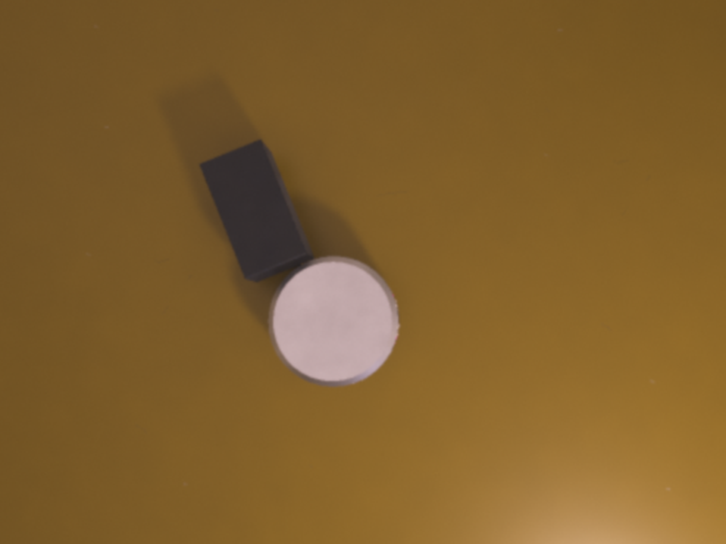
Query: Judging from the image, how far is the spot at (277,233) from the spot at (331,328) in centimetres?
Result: 7.2
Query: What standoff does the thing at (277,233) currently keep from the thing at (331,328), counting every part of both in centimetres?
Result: 0.5
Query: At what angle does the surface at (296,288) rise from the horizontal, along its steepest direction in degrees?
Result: 1
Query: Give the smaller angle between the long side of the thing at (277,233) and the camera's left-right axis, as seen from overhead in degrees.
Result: 68
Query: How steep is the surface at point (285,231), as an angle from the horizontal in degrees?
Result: 0
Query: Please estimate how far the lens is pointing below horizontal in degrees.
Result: 84
